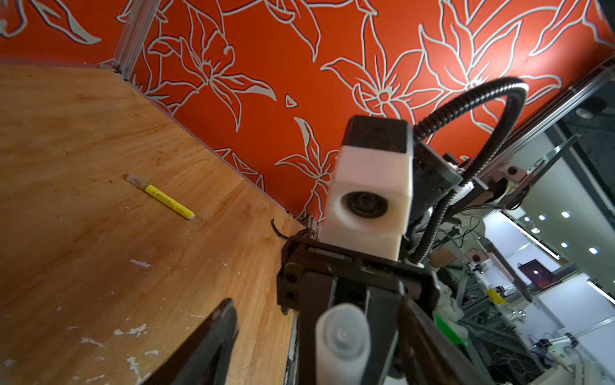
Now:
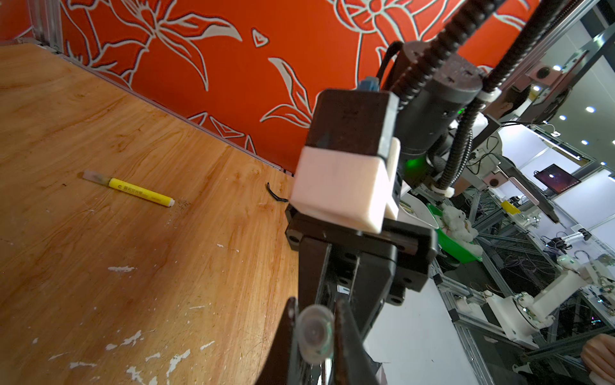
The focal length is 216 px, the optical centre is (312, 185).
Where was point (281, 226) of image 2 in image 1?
[278, 261]
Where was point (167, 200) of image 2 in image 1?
[188, 212]
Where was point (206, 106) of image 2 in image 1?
[231, 143]
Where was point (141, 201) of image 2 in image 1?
[167, 209]
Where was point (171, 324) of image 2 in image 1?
[172, 326]
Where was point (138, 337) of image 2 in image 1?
[142, 330]
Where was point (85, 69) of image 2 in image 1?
[142, 95]
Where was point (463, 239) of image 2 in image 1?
[448, 318]
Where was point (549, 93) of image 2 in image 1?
[518, 187]
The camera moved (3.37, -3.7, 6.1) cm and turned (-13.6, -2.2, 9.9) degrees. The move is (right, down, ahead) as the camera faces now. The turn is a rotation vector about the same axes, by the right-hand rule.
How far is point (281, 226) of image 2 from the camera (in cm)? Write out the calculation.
In image 1: (278, 261)
Lens distortion: small
Without the rotation = (278, 261) rotated by (13.6, 2.2, -9.9) degrees = (297, 211)
Shift in x = 297 - 281 = 16 px
Pixels from centre = 297 - 312 = -15 px
Depth = (focal length × move right - pixels from centre × move ahead) / shift = (216 × 3.37 - (-15) × 6.1) / 16 = (727.92 - (-91.5)) / 16 = 819.42 / 16 = 51.2 cm
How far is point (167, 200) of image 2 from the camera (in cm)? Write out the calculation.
In image 1: (188, 212)
Lens distortion: small
Without the rotation = (188, 212) rotated by (13.6, 2.2, -9.9) degrees = (202, 180)
Shift in x = 202 - 167 = 35 px
Pixels from centre = 202 - 312 = -110 px
Depth = (focal length × move right - pixels from centre × move ahead) / shift = (216 × 3.37 - (-110) × 6.1) / 35 = (727.92 - (-671)) / 35 = 1398.92 / 35 = 40.0 cm
